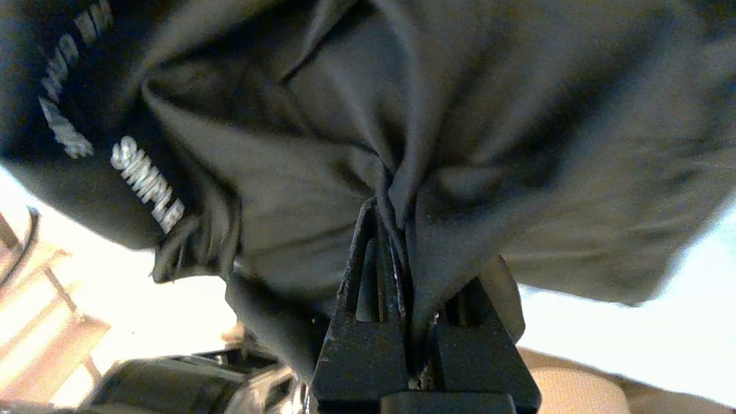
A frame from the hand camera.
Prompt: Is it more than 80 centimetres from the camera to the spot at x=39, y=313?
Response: yes

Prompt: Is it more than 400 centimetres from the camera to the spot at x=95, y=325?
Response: no

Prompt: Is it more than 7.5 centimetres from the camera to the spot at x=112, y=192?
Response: yes

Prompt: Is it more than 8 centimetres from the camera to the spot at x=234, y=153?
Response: yes

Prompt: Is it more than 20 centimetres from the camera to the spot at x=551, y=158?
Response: no

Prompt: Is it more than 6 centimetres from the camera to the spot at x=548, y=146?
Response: yes

